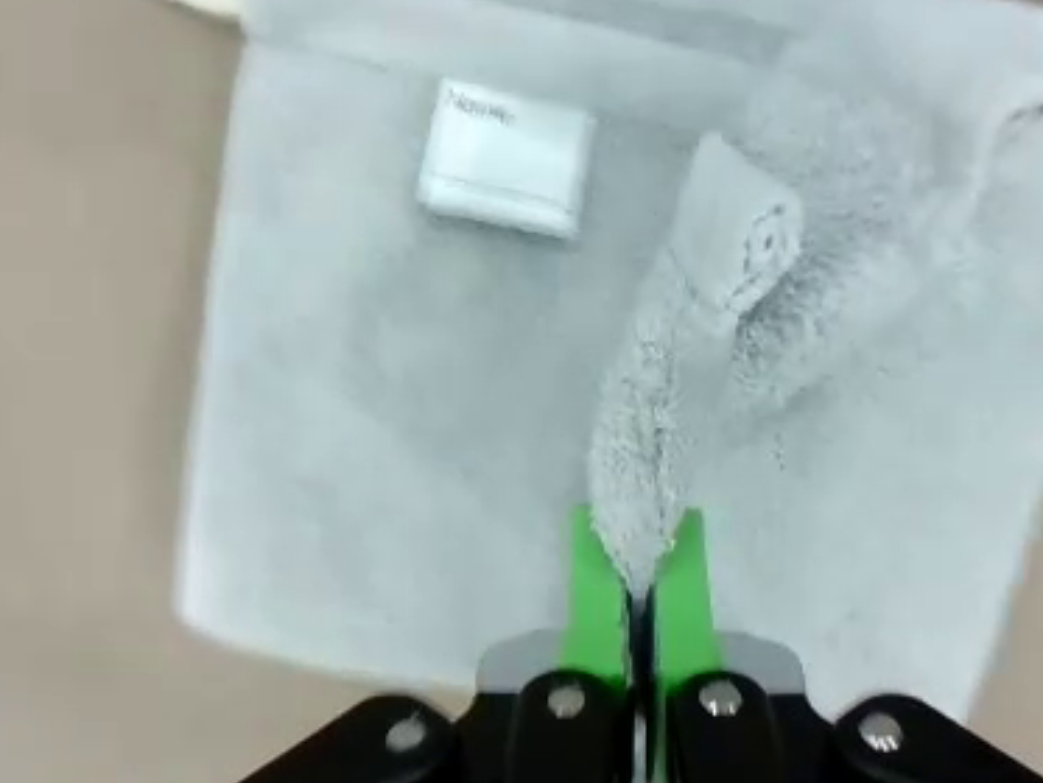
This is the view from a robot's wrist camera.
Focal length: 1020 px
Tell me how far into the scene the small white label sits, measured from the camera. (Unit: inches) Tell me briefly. 8.1 inches, roughly.
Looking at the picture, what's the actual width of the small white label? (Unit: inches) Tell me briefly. I'd say 1.3 inches.
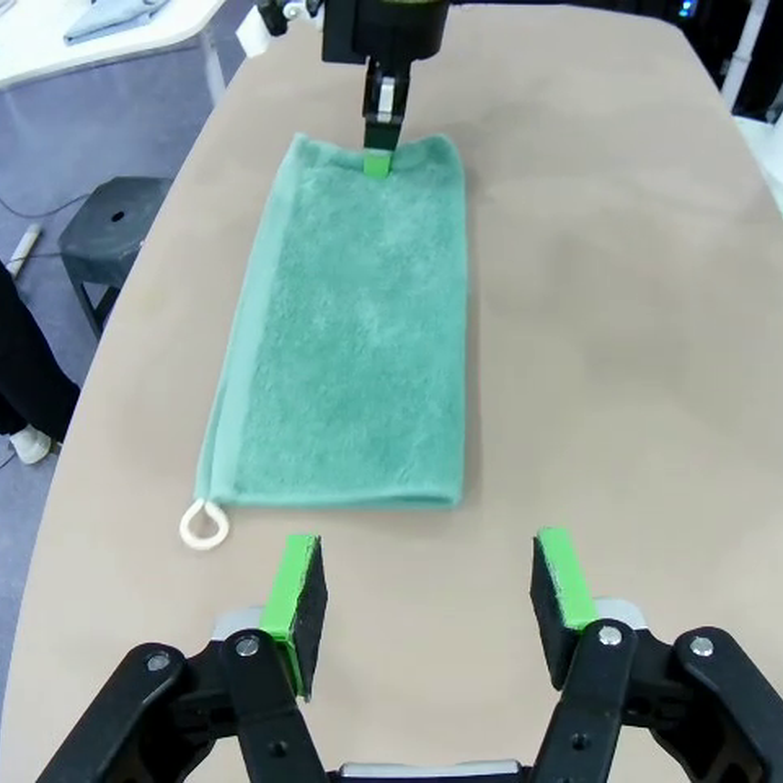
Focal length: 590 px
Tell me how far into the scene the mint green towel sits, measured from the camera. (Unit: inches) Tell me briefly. 15.3 inches, roughly.
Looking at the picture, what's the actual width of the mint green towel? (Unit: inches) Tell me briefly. I'd say 6.6 inches.
